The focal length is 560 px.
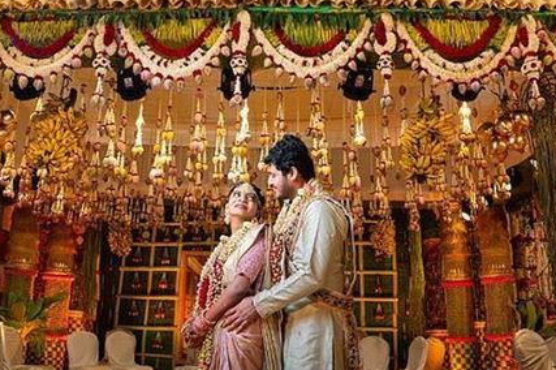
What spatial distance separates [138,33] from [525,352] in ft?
15.1

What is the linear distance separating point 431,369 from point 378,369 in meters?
0.94

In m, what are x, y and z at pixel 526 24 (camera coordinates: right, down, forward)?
(1.93, -1.26, 4.39)

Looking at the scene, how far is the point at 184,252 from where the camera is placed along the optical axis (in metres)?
12.4

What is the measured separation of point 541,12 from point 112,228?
7540mm

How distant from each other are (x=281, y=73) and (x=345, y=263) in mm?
2179

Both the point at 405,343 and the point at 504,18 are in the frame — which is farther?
the point at 405,343

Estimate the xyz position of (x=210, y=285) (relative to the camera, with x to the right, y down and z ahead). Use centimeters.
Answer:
(-35, 51, 289)

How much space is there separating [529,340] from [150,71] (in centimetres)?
436

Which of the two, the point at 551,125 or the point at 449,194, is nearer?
the point at 551,125

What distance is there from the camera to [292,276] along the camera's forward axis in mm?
2559

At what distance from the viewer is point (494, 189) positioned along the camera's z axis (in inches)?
296

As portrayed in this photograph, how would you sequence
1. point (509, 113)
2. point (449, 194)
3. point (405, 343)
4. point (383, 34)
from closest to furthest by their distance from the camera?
point (383, 34)
point (509, 113)
point (449, 194)
point (405, 343)

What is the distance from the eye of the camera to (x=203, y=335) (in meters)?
2.81

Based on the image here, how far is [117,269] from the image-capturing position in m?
12.5

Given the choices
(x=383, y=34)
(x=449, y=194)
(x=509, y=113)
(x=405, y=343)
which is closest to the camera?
(x=383, y=34)

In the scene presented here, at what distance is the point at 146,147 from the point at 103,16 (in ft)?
15.6

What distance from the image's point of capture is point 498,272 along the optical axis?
392 inches

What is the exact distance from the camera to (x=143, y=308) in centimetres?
1233

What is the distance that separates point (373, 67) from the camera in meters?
5.15

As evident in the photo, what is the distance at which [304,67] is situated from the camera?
14.3 feet

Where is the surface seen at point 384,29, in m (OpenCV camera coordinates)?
(0.84, -1.23, 4.41)

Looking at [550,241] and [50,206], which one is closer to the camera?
[550,241]
